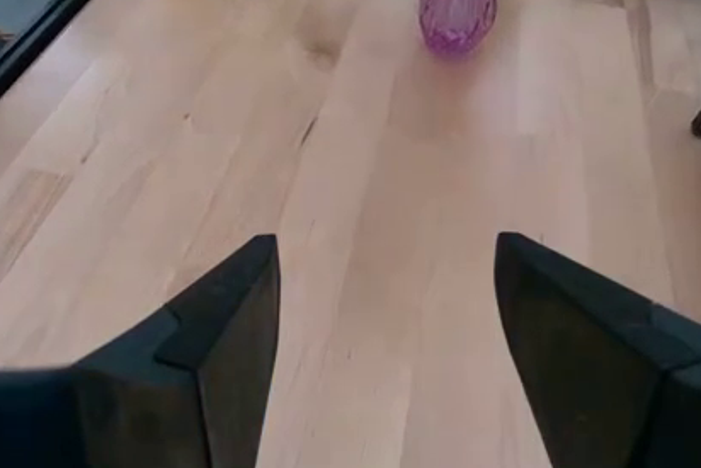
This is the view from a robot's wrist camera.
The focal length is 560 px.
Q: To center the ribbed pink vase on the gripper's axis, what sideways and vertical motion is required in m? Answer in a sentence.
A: You point straight at the ribbed pink vase after moving 0.088 metres to the right and 0.022 metres up.
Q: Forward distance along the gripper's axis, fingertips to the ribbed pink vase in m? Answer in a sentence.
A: Measured along the approach axis, the fingertips are short of the ribbed pink vase by 0.349 metres.
